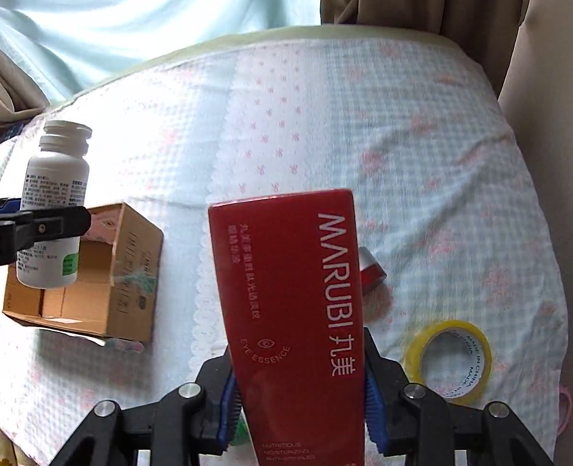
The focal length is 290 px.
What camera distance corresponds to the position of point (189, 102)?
20.64 inches

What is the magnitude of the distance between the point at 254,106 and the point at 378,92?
218 millimetres

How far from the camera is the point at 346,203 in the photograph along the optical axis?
0.256 ft

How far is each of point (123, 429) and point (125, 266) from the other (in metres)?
0.303

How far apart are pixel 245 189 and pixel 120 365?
1.064ft

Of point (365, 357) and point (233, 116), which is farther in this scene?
point (233, 116)

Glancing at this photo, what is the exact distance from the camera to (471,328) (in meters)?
0.254

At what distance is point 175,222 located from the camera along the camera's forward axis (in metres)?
0.421

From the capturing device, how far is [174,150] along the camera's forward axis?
0.478 meters

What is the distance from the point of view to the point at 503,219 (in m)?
0.326

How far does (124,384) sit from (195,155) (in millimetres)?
378

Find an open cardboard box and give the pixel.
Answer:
[108, 283]

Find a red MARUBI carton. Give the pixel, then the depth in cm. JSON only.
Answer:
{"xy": [293, 326], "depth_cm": 8.1}

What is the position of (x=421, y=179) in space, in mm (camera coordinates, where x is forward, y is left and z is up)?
(373, -186, 78)

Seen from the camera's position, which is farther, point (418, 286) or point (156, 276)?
point (156, 276)

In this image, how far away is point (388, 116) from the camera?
1.387 feet

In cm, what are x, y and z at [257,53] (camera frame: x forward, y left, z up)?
(54.4, 6.7, 38.9)

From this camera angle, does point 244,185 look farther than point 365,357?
Yes

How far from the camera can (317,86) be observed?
47.5 centimetres
